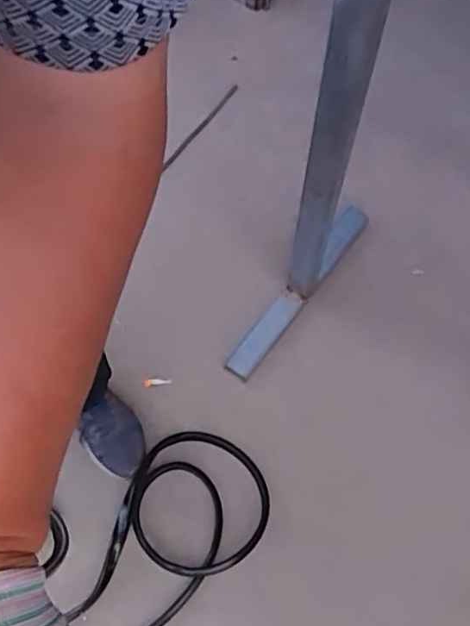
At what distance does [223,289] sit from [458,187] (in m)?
0.649

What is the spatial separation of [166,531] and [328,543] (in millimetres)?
302

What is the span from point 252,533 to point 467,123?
1.123 m

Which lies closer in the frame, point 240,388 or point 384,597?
point 384,597

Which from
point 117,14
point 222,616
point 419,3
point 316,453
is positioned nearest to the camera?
point 117,14

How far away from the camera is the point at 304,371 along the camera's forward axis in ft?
4.139

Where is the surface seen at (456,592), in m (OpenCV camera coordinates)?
(0.390, 0.492, 1.048)

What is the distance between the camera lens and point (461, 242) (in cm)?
145.5

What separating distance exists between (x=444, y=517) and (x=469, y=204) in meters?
0.763

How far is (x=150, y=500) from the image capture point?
3.652 ft

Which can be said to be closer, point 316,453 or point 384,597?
point 384,597

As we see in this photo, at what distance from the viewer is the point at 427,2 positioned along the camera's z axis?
1532 millimetres

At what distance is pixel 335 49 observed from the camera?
799mm

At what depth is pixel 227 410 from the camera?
120.3 centimetres

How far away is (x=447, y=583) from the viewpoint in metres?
1.056

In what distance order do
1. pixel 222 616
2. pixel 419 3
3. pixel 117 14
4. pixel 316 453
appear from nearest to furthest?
pixel 117 14
pixel 222 616
pixel 316 453
pixel 419 3

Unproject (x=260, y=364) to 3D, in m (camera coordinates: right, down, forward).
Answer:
(0.051, 0.106, 1.249)

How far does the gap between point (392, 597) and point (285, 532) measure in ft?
0.720

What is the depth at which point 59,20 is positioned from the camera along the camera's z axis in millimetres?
259

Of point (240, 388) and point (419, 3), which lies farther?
point (419, 3)

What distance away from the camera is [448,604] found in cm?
104.2

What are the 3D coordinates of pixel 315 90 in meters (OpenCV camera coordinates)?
(0.174, -0.483, 1.375)

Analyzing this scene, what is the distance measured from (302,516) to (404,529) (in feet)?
0.616
